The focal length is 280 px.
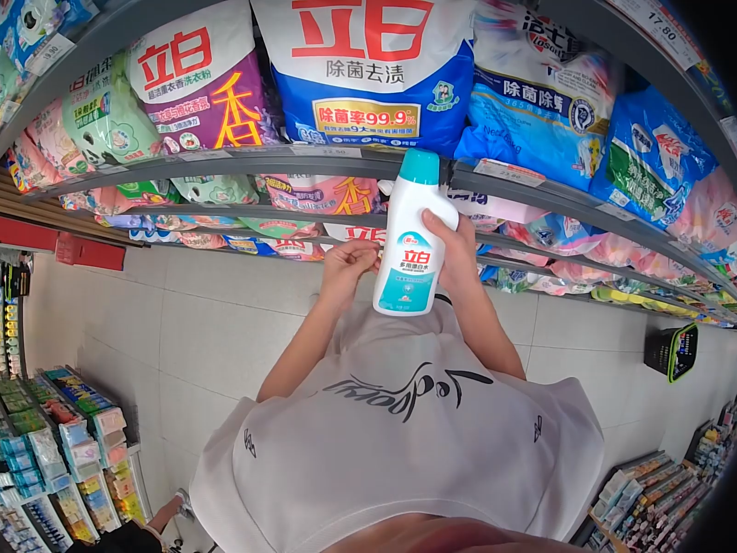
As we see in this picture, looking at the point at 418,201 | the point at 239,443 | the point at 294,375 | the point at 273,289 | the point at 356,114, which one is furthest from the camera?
the point at 273,289

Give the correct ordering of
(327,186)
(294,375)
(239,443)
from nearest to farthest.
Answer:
(239,443) < (294,375) < (327,186)

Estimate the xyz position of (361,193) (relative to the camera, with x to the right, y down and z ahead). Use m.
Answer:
(-0.012, -0.177, 0.589)

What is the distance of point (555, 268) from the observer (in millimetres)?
959

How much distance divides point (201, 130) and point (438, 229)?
1.196 feet

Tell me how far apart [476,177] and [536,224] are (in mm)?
286

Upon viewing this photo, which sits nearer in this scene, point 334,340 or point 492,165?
point 492,165

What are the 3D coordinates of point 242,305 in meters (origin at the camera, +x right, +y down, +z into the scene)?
(-0.792, 0.184, 1.651)

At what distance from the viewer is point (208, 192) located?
646 millimetres

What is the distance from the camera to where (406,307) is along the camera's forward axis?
0.429 metres

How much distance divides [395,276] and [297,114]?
0.254 meters

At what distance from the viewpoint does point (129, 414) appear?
162.0 centimetres

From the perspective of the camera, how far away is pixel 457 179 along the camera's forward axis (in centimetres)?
38.7

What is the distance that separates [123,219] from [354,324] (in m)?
1.245

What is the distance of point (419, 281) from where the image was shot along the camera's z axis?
0.401m

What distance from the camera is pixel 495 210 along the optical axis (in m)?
0.455

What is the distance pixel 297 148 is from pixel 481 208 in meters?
0.320

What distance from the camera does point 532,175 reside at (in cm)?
33.1

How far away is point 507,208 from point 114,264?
8.603ft

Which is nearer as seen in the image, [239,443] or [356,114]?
[239,443]

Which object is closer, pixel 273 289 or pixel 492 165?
pixel 492 165

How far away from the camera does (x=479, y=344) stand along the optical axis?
0.389 meters

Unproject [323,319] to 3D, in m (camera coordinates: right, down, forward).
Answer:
(-0.071, 0.068, 0.444)
